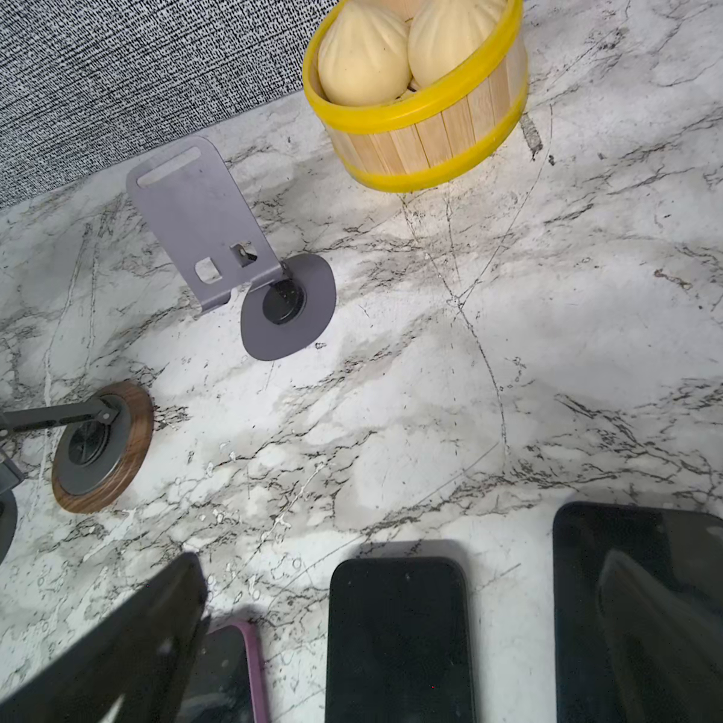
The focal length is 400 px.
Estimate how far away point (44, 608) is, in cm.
28.0
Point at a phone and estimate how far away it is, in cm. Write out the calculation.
Pixel: (399, 669)
Opposite edges: (328, 640), (469, 640)
Size in the image = 469 - 328 = 141 px
True size ≈ 7.1 cm
Distance from the camera = focal length * true size / size in the image = 400 * 7.1 / 141 = 20.1 cm
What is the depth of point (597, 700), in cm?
16.1
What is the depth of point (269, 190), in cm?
38.0
